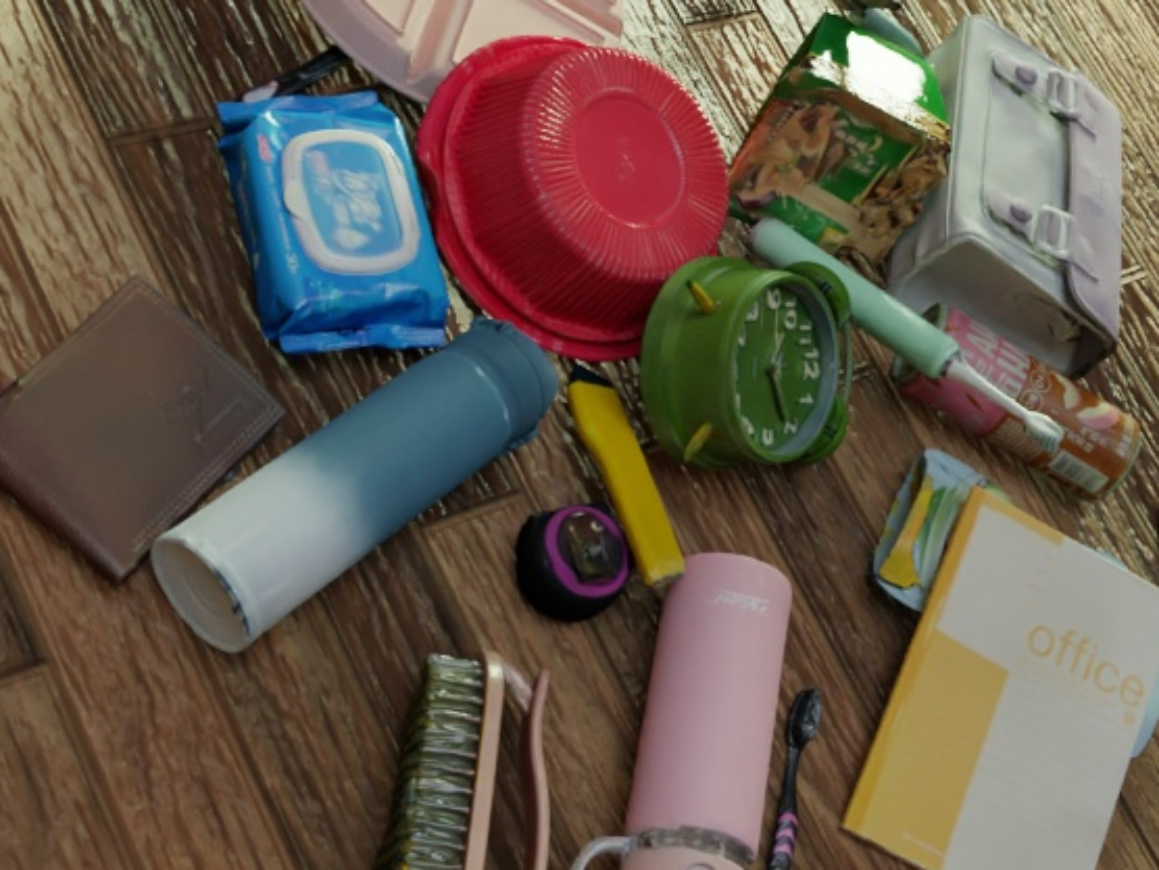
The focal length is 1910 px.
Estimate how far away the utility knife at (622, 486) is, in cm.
99.3
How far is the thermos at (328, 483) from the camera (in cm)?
92.7
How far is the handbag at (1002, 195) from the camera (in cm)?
119.8
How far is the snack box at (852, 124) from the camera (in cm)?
115.2
